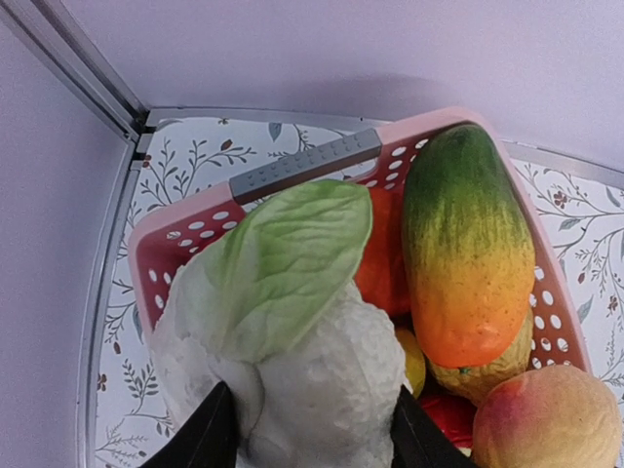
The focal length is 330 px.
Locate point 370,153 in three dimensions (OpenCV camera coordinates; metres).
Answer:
(0.031, -0.039, 0.166)

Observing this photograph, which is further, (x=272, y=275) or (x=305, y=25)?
(x=305, y=25)

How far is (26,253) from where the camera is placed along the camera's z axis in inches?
7.87

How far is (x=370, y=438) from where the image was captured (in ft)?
0.235

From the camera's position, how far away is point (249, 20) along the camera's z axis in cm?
18.4

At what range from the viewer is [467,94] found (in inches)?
8.57

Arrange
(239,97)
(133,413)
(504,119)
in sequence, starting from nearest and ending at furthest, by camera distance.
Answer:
(133,413)
(504,119)
(239,97)

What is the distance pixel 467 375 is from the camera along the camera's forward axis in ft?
0.496

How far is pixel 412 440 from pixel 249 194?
0.130m

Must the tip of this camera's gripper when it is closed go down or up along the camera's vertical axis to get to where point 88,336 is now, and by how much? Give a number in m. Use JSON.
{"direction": "down", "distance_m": 0.047}

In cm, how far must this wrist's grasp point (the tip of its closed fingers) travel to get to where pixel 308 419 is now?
2.2

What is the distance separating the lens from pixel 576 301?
8.31 inches

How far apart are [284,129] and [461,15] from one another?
0.162 meters

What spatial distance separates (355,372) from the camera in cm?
7.4

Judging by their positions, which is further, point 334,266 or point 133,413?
point 133,413

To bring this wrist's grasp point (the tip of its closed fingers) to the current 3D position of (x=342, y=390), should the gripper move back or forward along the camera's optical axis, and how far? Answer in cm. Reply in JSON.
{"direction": "back", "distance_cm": 2.1}

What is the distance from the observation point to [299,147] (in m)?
0.259

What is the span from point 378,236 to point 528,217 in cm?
8.3

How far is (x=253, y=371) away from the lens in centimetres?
7.8

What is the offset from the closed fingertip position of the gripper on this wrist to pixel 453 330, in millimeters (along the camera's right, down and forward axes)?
(56, -13, 24)

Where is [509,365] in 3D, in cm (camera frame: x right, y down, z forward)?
(10.4, 7.0, 14.1)

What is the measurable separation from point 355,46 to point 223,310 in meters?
0.189

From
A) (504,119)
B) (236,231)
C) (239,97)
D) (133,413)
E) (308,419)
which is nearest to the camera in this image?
(308,419)

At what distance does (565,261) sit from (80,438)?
1.502ft

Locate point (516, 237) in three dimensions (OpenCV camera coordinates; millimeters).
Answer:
(85, 3, 119)

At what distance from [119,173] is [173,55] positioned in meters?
0.143
